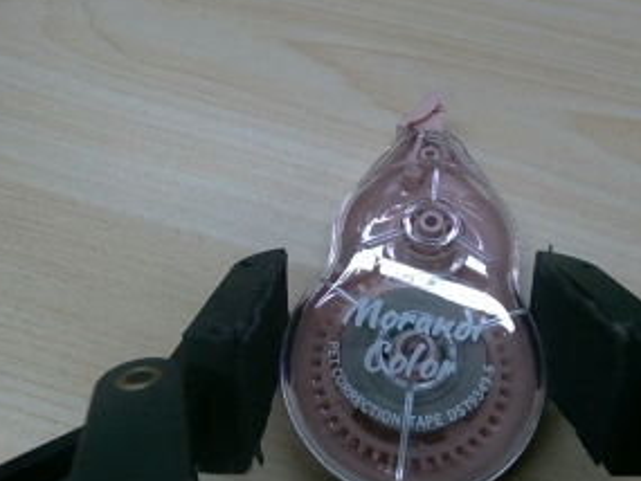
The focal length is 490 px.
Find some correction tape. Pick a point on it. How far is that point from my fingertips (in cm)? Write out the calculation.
Where the fingertips would meet: pixel (406, 291), depth ~ 11.2 cm
Correction tape: pixel (412, 371), depth ~ 7.9 cm
Ahead = object depth - fingertip depth = 7.9 - 11.2 = -3.3 cm
Right of the fingertips ~ -0.2 cm
Down from the fingertips ~ 1.1 cm
Straight-line distance = sqrt(ahead**2 + right**2 + down**2) = sqrt((-3.3)**2 + (-0.2)**2 + 1.1**2) = 3.5 cm
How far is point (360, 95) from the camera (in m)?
0.147
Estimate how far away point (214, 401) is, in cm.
6.9
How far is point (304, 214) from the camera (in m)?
0.129
